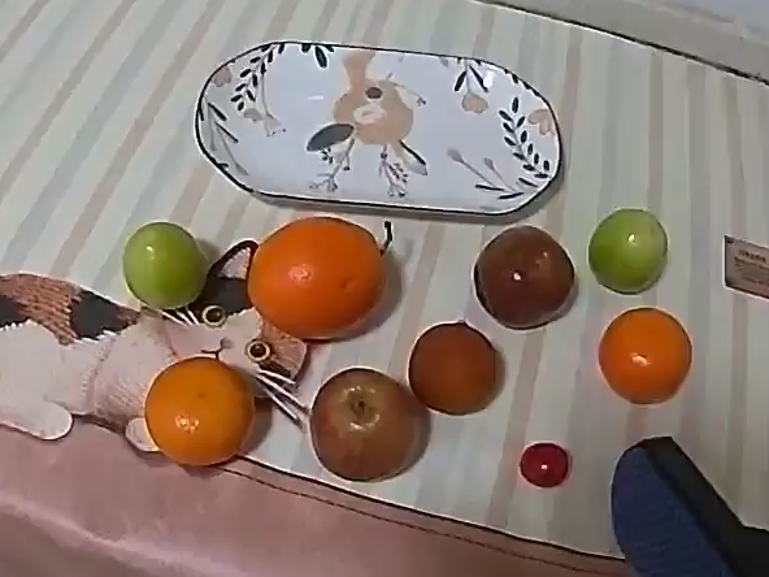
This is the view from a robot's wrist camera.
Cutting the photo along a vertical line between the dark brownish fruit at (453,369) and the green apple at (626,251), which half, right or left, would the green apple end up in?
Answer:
right
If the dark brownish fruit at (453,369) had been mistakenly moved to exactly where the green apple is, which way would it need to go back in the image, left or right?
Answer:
left
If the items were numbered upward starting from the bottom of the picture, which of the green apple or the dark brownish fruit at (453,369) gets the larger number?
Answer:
the green apple
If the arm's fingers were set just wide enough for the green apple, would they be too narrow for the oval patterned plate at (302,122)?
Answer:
yes
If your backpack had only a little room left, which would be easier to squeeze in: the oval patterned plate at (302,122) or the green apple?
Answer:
the green apple
